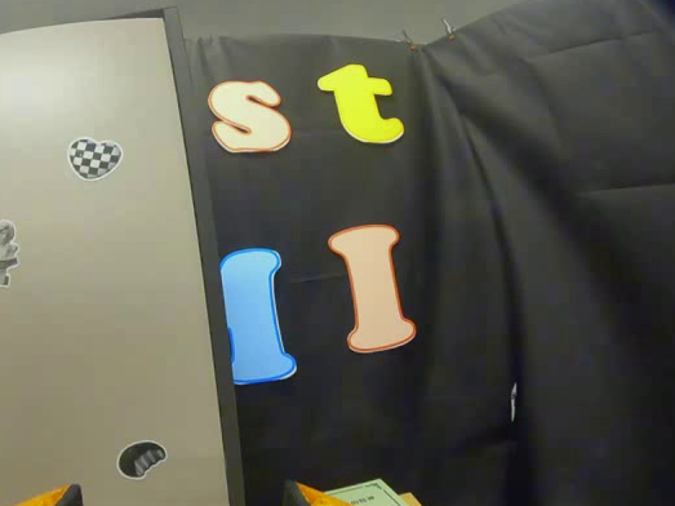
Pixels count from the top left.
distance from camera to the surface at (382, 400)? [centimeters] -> 90.1
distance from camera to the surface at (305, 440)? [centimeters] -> 82.1
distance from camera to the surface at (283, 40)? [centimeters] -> 99.5
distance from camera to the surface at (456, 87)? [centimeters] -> 101.7
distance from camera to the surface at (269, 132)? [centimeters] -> 90.9
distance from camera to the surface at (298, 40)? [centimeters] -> 101.4
